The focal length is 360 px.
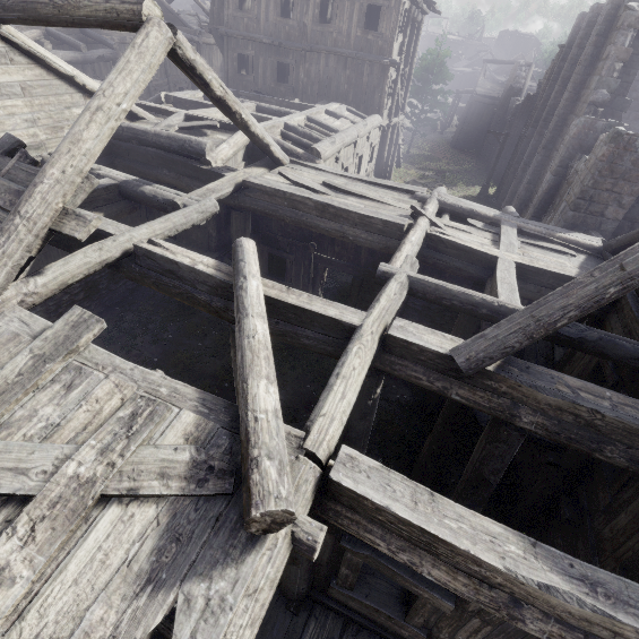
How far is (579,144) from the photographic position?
44.4 ft

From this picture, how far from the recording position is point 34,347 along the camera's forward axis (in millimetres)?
4226

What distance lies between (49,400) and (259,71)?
878 inches

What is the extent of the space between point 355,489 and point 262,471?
98 centimetres

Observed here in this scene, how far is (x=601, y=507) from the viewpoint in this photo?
238 inches

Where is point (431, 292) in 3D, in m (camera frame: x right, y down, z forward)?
(2.02, -0.47, 6.52)

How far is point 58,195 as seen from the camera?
205 inches

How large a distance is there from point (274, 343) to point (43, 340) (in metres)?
8.51

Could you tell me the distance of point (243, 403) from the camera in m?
3.65

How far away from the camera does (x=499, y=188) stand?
3005 cm

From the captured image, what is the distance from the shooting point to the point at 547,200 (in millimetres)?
14796

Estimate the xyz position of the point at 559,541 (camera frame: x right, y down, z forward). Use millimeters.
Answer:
(4932, 4567, 7154)

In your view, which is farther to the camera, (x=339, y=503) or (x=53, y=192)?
(x=53, y=192)

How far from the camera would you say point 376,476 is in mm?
3536

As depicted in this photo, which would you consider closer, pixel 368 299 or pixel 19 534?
pixel 19 534

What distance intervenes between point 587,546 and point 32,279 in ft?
32.6

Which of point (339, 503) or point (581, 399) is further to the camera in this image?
point (581, 399)

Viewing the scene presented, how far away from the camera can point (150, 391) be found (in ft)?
13.4

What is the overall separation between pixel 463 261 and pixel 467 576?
21.4ft

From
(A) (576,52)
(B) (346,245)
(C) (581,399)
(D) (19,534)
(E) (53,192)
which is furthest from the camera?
(A) (576,52)

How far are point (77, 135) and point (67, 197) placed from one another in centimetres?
90

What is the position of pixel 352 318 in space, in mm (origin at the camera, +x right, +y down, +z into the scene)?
(508, -3, 5550)

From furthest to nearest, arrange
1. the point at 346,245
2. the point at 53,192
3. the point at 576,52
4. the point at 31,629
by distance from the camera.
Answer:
1. the point at 576,52
2. the point at 346,245
3. the point at 53,192
4. the point at 31,629
